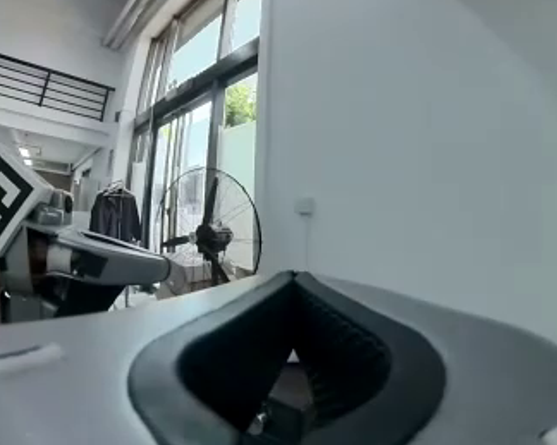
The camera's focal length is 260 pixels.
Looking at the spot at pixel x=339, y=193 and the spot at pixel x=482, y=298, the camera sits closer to the spot at pixel x=482, y=298.
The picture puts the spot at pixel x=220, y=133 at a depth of 226.0 centimetres.
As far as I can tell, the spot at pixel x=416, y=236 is 93.7 centimetres from the camera.
